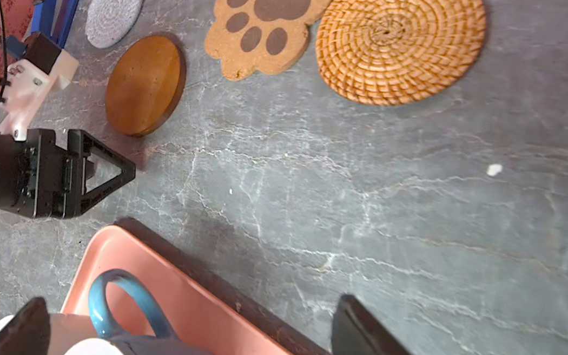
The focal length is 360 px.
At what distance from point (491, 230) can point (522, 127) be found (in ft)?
0.19

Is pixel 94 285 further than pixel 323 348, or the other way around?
pixel 323 348

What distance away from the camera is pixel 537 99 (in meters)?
0.25

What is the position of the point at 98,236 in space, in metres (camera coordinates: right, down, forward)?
(-0.180, 0.056, 0.335)

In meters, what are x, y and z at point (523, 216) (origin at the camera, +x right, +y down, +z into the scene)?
(0.121, 0.016, 0.241)

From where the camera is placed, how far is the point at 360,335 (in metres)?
0.09

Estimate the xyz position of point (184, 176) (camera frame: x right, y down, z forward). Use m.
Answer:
(-0.092, 0.000, 0.329)

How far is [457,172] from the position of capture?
255 mm

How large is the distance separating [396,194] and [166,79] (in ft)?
0.75

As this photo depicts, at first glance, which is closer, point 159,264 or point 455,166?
point 455,166

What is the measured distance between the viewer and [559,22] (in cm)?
25.0

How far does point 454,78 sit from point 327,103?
3.14 inches

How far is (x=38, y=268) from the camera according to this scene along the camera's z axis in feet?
1.24

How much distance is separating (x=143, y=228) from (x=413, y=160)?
0.23 meters

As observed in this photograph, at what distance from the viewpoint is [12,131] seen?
10.27 inches

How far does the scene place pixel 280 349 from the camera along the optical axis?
25.9 cm

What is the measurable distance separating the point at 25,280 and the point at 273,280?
306 mm

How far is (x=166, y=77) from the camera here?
34.9cm

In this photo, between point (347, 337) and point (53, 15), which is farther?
point (53, 15)

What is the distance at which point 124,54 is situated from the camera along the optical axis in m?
0.38

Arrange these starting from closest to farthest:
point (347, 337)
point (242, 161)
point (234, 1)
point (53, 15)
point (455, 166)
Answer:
point (347, 337) < point (455, 166) < point (242, 161) < point (234, 1) < point (53, 15)

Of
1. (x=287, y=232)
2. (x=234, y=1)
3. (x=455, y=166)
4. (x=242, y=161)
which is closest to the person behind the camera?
(x=455, y=166)

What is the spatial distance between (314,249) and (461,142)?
110mm
